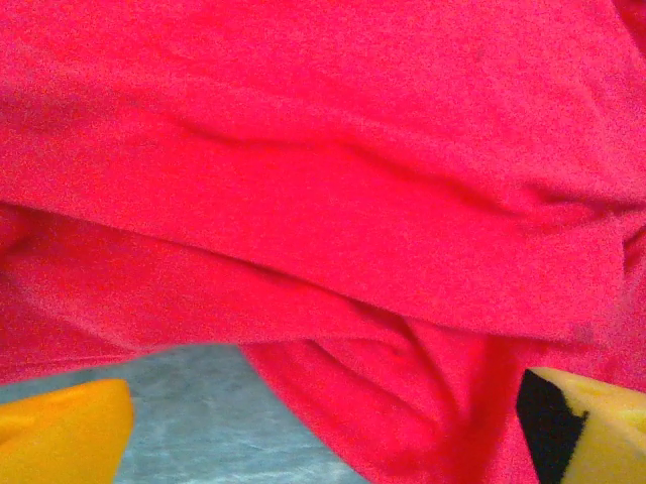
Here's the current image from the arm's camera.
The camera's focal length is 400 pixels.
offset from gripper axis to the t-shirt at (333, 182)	Right: 0.4 cm, up: 1.6 cm.
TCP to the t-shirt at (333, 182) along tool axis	11.4 cm.
